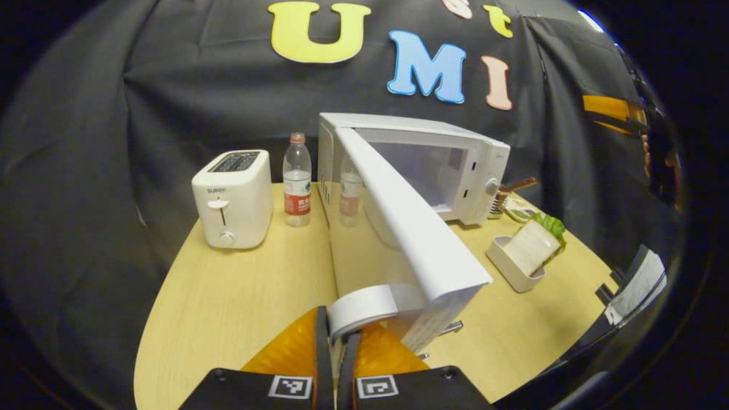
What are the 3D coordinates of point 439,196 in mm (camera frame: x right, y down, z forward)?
(219, -28, 653)

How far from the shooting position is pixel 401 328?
0.110m

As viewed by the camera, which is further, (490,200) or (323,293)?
(490,200)

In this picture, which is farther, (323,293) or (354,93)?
(354,93)

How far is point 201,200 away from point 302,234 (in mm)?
241

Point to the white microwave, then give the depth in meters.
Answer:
(442, 159), 0.628 meters

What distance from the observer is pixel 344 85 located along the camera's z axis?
0.659 meters

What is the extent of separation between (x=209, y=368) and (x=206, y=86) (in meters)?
0.782

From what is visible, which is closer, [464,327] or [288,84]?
[464,327]

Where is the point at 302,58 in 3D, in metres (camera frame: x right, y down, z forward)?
(-0.173, -0.516, 0.573)

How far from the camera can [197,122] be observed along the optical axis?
0.545 meters

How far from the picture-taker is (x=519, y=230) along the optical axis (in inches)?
17.98

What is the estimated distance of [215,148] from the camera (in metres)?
0.611

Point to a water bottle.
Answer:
(296, 180)

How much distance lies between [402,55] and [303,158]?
59.3 centimetres

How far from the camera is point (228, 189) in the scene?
359 mm

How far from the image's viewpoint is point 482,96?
830 millimetres

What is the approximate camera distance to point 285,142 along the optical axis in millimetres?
687

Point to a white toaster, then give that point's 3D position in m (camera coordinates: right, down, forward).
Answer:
(232,196), at (-0.232, -0.018, 0.367)

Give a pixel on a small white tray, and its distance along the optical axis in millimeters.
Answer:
(508, 266), 428 millimeters

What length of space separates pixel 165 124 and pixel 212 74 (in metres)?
0.240

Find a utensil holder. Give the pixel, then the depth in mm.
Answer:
(497, 206), 663 mm
